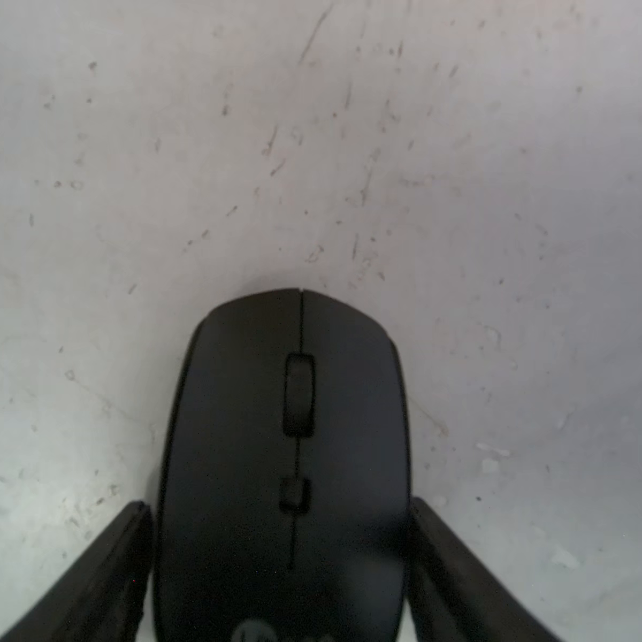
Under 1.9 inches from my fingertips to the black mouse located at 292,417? Yes
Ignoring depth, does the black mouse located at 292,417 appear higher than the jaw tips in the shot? Yes
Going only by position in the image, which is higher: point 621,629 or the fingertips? The fingertips
